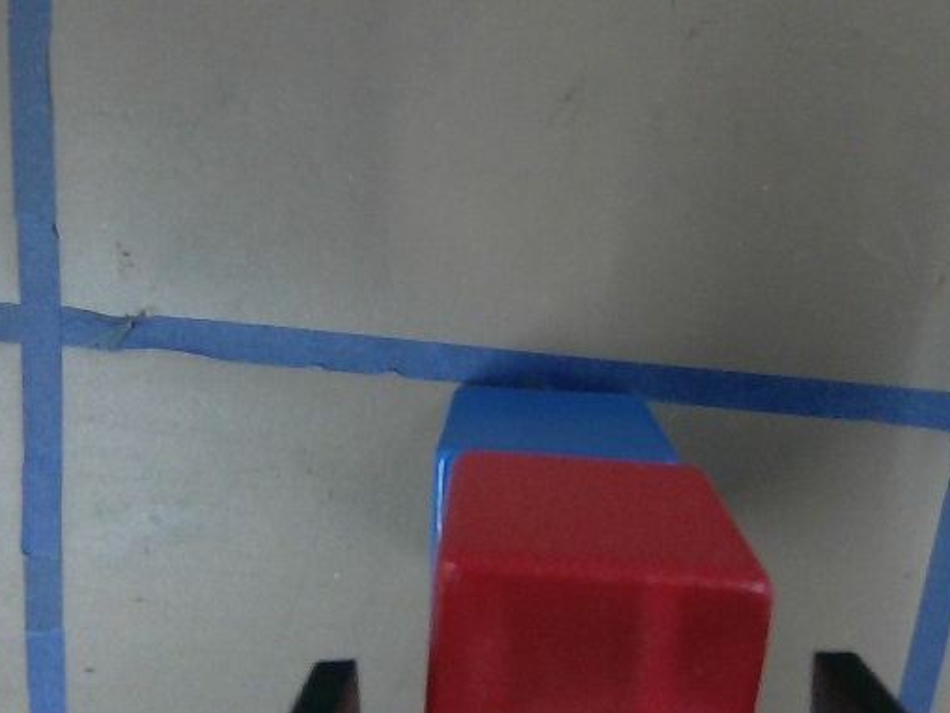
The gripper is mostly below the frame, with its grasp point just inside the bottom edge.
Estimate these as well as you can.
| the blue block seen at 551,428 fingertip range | 5.4 cm. |
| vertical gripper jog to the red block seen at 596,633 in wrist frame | 2.4 cm up. |
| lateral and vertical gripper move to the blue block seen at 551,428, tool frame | 0.4 cm left, 4.2 cm up. |
